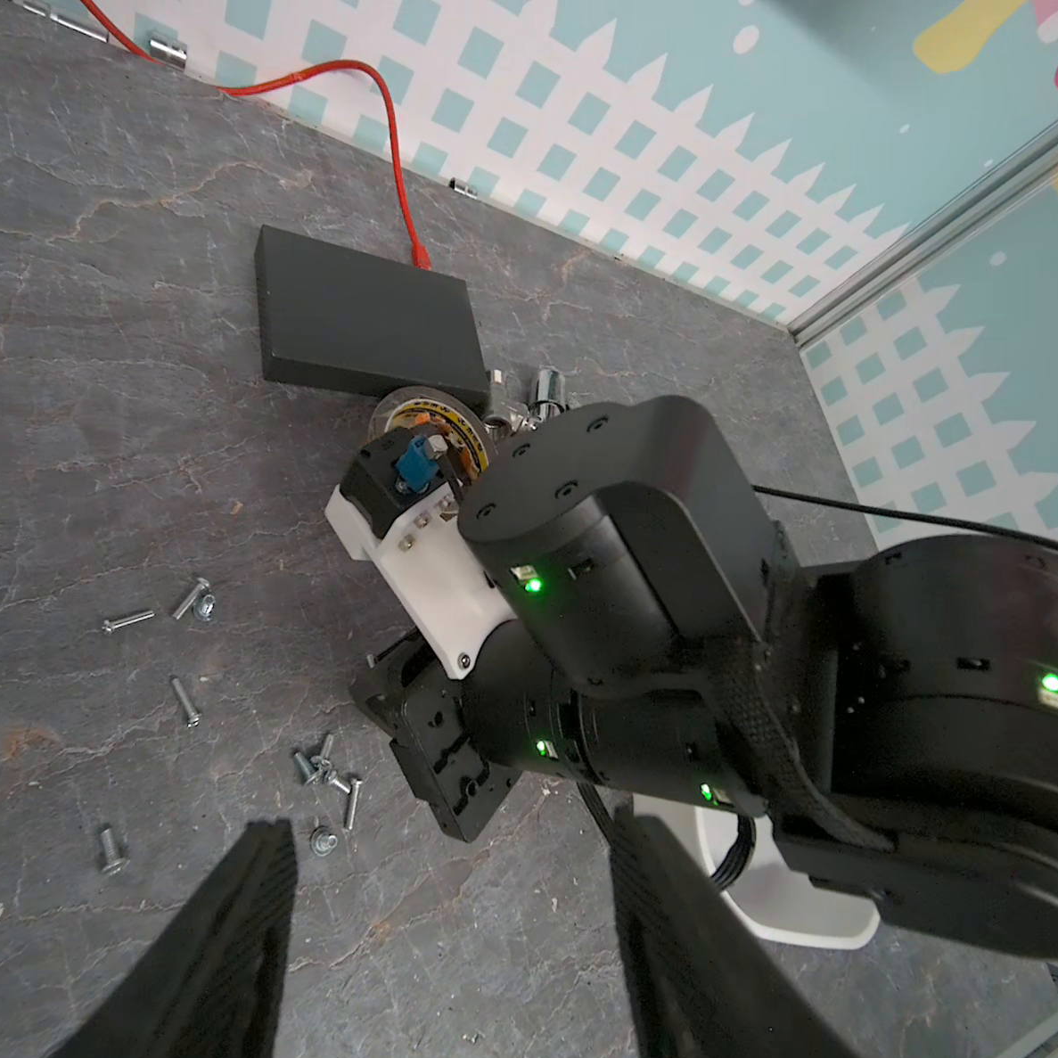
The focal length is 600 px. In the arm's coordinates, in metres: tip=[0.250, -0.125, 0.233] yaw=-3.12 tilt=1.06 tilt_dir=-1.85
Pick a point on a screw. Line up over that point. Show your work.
Screw: at (107, 833)
Spot straight below the gripper: (213, 875)
Offset right in the picture ≈ -0.047 m
Offset up in the picture ≈ 0.013 m
Picture right, in the arm's axes = (cos(yaw), sin(yaw)) = (cos(-3.12), sin(-3.12)) = (-1.000, -0.022)
Picture up, in the arm's axes = (-sin(yaw), cos(yaw)) = (0.022, -1.000)
Move = offset right · picture right + offset up · picture up = -0.047 · (-1.000, -0.022) + 0.013 · (0.022, -1.000) = (0.047, -0.012) m
Target = tip + move = (0.250, -0.125) + (0.047, -0.012) = (0.297, -0.137) m
Length of the move = √(0.047² + (-0.012)²) = 0.049 m
Lined up to begin with (within 0.02 m)? 0.049 ≥ 0.02, so no
